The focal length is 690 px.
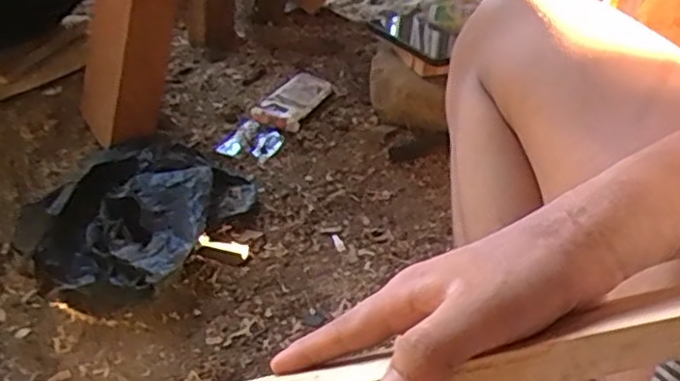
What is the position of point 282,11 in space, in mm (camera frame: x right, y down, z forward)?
(-106, -330, 1272)

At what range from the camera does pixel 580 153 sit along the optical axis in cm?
41.3

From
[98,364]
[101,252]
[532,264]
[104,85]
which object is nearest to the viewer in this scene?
[532,264]

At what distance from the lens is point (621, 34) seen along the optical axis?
0.43m

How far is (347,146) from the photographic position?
91.7 centimetres

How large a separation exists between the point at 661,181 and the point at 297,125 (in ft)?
2.24

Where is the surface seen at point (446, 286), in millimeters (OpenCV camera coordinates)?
(46, 42, 299)

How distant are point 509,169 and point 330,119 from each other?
0.55 m

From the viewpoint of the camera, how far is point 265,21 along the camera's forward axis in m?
1.28

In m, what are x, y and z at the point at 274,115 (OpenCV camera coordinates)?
(-0.090, -0.104, 0.954)

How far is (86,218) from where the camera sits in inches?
31.26

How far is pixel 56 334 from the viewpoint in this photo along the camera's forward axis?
694 millimetres

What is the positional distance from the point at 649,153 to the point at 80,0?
1219 millimetres

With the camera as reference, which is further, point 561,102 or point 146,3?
point 146,3

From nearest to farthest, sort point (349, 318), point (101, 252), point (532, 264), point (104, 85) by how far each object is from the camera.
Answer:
point (532, 264)
point (349, 318)
point (101, 252)
point (104, 85)

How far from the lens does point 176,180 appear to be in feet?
2.57

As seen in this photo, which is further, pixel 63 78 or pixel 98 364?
pixel 63 78

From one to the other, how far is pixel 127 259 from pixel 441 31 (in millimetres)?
542

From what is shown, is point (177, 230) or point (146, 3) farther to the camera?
point (146, 3)

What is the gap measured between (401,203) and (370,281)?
132 millimetres

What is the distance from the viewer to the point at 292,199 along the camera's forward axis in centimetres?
83.1

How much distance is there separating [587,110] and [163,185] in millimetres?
503

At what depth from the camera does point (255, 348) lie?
26.44 inches
